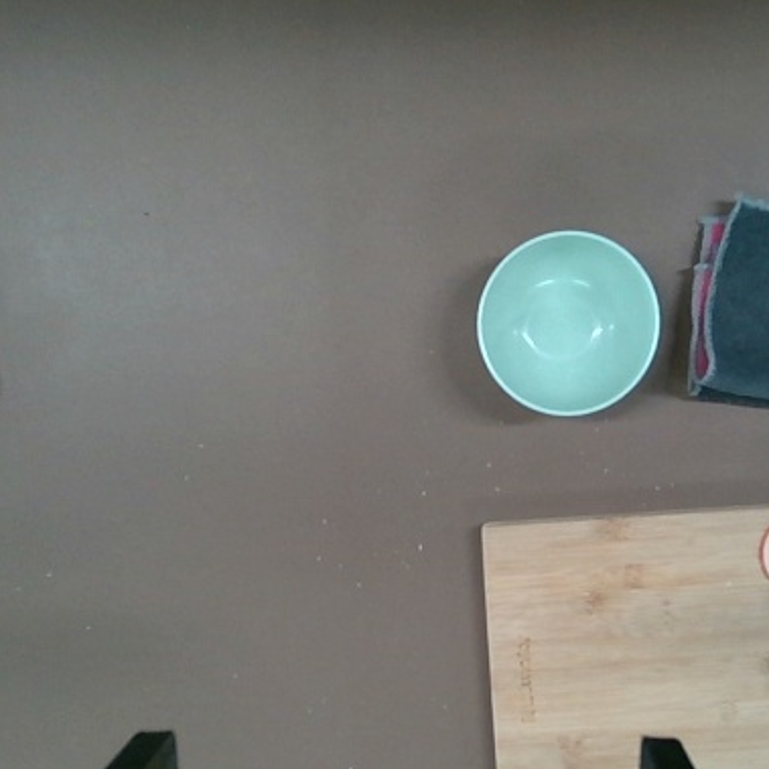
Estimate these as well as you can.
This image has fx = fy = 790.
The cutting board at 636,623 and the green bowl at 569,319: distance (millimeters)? It's about 230 millimeters.
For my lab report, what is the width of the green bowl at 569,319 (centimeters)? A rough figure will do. Close to 12 centimeters.
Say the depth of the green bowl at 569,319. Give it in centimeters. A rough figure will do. Maybe 55 centimeters.
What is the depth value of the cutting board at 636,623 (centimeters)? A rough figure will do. Its depth is about 59 centimeters.
